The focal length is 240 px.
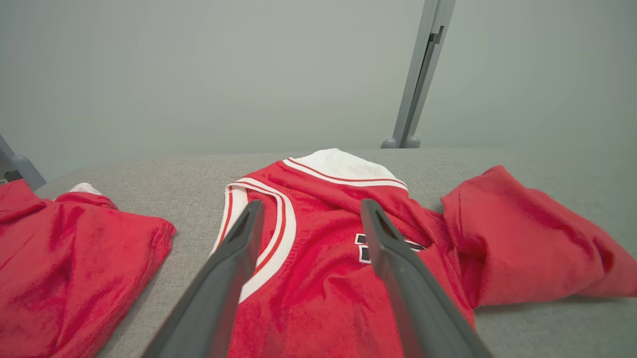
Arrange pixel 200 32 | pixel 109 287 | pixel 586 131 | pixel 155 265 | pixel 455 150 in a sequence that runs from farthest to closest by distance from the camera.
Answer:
pixel 586 131, pixel 200 32, pixel 455 150, pixel 155 265, pixel 109 287

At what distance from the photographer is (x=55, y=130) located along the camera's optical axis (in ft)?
1.752

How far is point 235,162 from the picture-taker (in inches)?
12.98

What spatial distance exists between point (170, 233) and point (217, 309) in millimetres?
179

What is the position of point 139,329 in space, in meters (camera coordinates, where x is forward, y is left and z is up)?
(0.155, 0.118, -0.093)

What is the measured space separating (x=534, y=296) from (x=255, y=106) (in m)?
0.562

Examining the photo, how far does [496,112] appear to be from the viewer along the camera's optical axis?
636 mm

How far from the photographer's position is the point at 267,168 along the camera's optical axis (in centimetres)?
29.5

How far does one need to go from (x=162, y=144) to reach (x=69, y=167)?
0.884ft

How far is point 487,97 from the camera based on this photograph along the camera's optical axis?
609 millimetres

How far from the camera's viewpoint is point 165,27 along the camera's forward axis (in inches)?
17.51

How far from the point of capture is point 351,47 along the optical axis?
1.655ft

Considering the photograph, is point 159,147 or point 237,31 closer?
point 237,31

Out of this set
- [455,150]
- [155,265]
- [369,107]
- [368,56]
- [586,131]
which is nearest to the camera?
[155,265]

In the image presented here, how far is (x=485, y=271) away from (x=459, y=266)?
0.074 ft

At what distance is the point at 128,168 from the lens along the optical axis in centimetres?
31.7

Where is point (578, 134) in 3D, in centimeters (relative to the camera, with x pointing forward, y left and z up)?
(69.2, -78.9, 16.8)

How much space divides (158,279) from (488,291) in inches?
8.99

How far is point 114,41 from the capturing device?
44.6cm

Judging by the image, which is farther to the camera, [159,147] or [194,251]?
[159,147]

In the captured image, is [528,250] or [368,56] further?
[368,56]

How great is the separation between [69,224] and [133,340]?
10.6cm

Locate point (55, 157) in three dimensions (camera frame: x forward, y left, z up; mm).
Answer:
(579, 663, 82)
